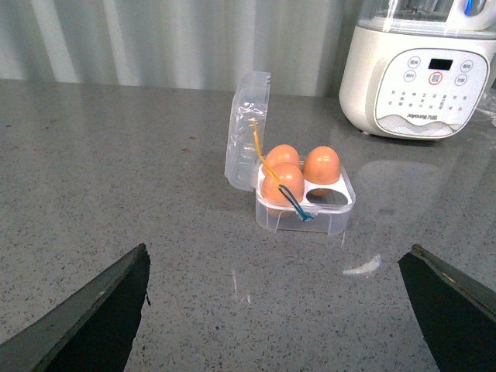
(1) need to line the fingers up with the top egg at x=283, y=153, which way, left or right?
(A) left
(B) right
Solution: B
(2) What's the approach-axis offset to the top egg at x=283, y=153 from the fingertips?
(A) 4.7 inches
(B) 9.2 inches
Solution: B
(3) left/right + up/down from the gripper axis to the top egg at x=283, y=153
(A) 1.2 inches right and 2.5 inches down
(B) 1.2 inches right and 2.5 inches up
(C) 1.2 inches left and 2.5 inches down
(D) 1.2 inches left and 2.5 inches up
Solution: A
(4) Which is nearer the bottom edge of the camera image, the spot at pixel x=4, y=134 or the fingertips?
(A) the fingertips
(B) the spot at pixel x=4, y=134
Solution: A
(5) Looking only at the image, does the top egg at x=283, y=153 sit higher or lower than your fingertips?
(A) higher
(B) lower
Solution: A
